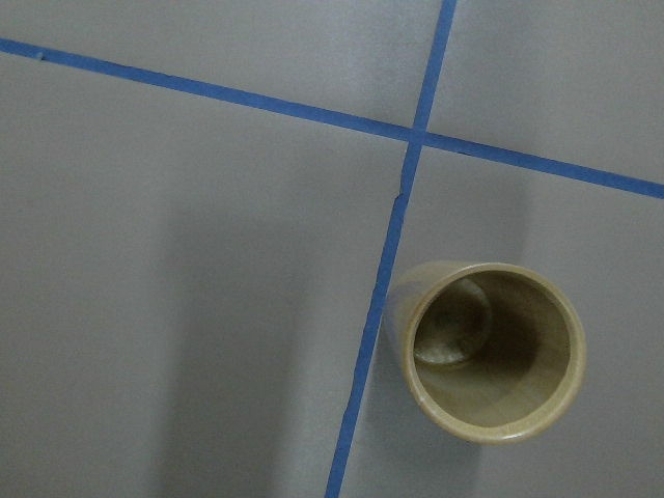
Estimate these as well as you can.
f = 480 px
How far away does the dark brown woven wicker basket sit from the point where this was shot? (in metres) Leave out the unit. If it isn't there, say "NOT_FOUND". NOT_FOUND
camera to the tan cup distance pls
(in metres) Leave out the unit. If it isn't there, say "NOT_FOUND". 0.319
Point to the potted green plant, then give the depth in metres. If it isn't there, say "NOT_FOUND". NOT_FOUND
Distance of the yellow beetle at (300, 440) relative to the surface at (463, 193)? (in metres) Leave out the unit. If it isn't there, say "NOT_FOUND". NOT_FOUND
